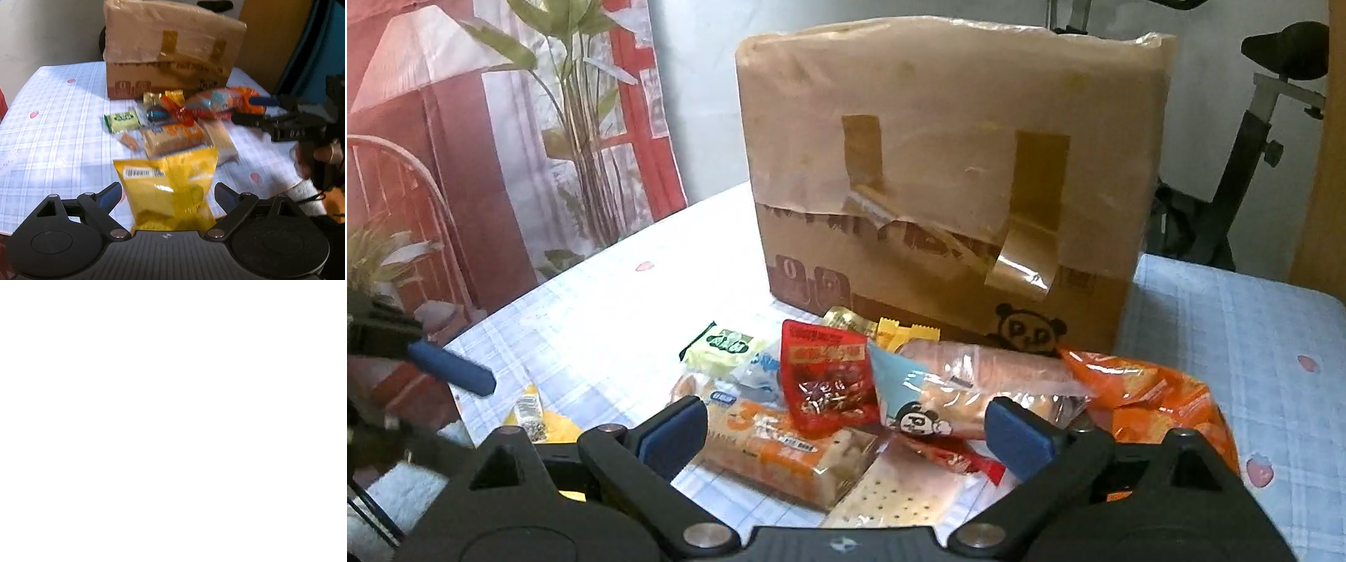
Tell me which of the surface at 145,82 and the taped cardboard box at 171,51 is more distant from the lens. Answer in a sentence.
Comparing the surface at 145,82 with the taped cardboard box at 171,51, the object at greater depth is the surface at 145,82.

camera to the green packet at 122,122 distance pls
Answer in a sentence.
Measured from the camera, the green packet at 122,122 is 0.293 metres away.

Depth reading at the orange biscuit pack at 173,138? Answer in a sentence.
In camera coordinates, the orange biscuit pack at 173,138 has a depth of 0.273 metres.

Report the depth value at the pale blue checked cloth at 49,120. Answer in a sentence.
In camera coordinates, the pale blue checked cloth at 49,120 has a depth of 0.284 metres.

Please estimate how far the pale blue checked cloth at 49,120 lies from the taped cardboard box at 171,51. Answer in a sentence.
The Euclidean distance from the pale blue checked cloth at 49,120 to the taped cardboard box at 171,51 measures 0.294 metres.

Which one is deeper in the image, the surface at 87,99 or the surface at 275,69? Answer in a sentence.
Between the surface at 87,99 and the surface at 275,69, the one that lies farther from the camera is the surface at 275,69.

